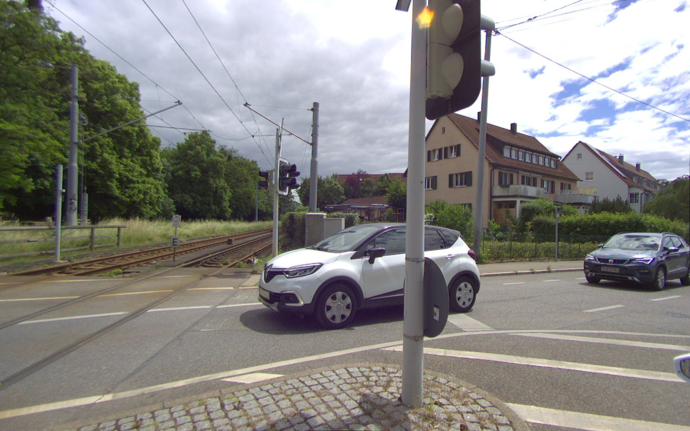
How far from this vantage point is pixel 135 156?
34192 millimetres

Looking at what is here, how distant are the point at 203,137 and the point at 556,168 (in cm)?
6193

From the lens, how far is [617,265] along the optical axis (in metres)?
10.3

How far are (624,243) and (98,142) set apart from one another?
119ft

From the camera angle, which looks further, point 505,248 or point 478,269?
point 505,248

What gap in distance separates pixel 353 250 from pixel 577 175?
54.8 m

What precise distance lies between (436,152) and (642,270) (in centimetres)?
2741

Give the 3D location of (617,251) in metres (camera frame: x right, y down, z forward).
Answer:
(7.85, 0.92, 10.27)

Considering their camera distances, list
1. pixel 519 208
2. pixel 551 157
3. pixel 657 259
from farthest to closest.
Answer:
1. pixel 551 157
2. pixel 519 208
3. pixel 657 259

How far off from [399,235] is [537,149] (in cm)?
4064

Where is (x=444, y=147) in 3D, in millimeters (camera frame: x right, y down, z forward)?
(9629, -6781, 35400)

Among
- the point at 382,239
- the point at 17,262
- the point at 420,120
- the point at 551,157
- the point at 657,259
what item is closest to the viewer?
the point at 420,120

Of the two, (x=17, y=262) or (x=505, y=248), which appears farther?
(x=505, y=248)

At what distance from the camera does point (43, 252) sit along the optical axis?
38.0ft

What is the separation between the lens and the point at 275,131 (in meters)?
10.4

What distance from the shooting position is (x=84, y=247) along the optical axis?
13.6 meters

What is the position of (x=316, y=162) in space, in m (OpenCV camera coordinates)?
(-1.61, -2.70, 18.02)

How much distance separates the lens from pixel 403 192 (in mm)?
2712

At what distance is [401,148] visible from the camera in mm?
2705

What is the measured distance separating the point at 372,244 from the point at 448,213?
67.6ft

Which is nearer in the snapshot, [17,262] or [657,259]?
[17,262]

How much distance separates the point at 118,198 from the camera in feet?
104

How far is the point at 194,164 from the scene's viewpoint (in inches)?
2642
